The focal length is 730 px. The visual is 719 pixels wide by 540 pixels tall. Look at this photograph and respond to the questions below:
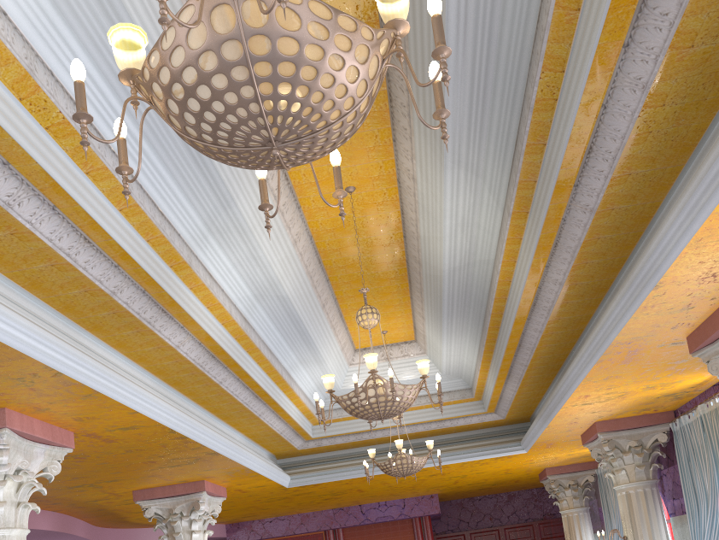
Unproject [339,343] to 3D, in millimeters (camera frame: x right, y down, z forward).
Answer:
(-273, 971, 9965)

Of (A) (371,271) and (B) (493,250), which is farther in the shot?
(A) (371,271)

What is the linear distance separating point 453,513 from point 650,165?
14890 mm

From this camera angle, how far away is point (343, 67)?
2.19 metres

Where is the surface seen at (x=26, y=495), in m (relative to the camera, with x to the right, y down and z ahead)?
(-2.76, 1.82, 5.85)

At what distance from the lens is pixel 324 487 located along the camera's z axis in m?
12.3

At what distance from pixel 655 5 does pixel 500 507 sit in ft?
52.9

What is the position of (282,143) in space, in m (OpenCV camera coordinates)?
(-0.22, -0.35, 2.30)

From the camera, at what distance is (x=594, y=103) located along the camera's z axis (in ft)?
13.8

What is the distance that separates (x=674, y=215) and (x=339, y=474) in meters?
8.48

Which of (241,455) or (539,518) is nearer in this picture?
(241,455)

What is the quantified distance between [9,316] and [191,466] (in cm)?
496

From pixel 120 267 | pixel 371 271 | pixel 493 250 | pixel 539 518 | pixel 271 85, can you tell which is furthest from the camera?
pixel 539 518

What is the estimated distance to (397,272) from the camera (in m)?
8.56

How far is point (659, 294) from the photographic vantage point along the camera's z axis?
16.8 feet

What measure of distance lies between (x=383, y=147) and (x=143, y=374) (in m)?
3.04

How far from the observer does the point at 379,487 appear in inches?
528

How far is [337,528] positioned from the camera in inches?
631

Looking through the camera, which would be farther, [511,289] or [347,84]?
[511,289]

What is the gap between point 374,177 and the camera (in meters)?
6.66

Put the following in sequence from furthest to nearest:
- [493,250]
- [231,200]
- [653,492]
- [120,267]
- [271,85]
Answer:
[653,492], [493,250], [231,200], [120,267], [271,85]

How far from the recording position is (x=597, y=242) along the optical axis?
18.3ft

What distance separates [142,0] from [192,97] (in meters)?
2.18
